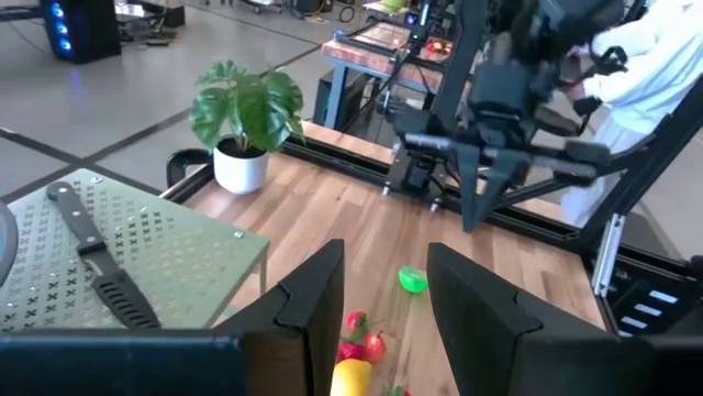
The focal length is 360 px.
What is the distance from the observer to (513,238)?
2.332ft

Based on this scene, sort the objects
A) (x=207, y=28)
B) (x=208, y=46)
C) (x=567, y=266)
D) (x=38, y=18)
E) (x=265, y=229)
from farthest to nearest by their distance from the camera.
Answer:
(x=207, y=28) > (x=208, y=46) > (x=38, y=18) > (x=567, y=266) > (x=265, y=229)

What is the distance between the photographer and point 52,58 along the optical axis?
2987 millimetres

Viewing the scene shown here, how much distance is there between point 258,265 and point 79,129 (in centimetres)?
258.3

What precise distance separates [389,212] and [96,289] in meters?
0.508

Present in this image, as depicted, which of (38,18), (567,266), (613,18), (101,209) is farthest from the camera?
(38,18)

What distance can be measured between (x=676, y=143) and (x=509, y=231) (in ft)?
0.978

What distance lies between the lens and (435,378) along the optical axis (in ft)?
1.443

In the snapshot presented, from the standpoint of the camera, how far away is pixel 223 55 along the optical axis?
3.825m

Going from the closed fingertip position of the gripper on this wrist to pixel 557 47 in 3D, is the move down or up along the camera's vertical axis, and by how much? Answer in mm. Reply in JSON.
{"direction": "up", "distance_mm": 147}

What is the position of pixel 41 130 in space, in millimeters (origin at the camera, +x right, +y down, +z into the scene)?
(-1934, -435, 2175)

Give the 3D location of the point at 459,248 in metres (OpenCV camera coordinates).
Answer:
(0.195, 0.087, 0.653)

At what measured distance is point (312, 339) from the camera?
0.203ft

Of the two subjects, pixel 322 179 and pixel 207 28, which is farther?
pixel 207 28

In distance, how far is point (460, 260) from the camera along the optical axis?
0.296 feet

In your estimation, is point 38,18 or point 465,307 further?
point 38,18

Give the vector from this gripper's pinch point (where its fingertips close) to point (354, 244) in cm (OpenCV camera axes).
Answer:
(-0.9, 5.6, 49.6)

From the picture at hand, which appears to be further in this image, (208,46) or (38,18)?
(208,46)

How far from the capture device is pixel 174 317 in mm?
274

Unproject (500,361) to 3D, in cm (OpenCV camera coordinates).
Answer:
(2.7, 2.9, 6.4)

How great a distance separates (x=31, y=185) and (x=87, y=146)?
419mm

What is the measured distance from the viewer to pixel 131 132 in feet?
7.722

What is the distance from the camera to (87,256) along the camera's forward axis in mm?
294

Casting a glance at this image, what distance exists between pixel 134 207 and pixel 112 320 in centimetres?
13.6

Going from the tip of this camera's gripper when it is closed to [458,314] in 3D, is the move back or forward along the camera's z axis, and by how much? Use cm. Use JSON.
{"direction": "back", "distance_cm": 2.8}

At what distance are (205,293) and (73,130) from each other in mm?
2616

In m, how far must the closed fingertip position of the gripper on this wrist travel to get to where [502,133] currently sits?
0.252
